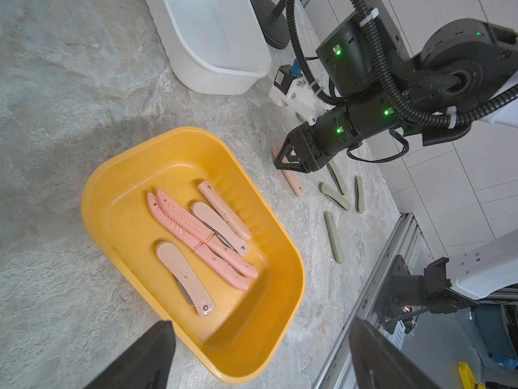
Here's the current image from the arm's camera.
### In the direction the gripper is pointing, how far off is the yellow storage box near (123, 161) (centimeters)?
12.6 centimeters

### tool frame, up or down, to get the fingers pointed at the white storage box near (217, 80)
Up

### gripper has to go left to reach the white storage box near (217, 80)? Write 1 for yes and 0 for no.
1

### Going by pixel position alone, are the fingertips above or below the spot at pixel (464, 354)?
Above

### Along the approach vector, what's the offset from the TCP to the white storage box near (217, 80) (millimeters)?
283 millimeters

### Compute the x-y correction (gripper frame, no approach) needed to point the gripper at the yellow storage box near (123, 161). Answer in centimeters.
Left: 12.7 centimeters; up: 3.0 centimeters

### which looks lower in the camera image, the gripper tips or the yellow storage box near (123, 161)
The gripper tips

